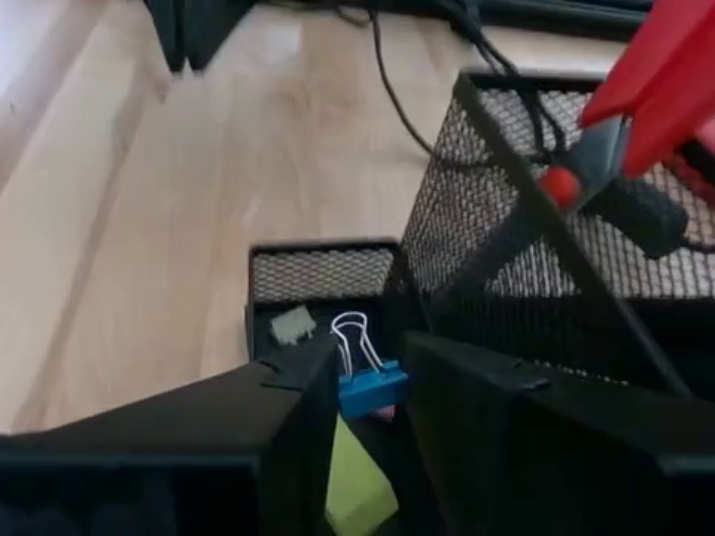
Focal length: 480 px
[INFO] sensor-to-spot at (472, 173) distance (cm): 12.6
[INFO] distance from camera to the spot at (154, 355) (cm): 16.6
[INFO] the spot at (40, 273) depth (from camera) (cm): 17.8
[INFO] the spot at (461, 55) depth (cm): 37.2
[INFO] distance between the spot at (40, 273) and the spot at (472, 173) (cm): 16.3
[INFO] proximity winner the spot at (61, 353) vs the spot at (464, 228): spot at (464, 228)
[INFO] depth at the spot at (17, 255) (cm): 18.1
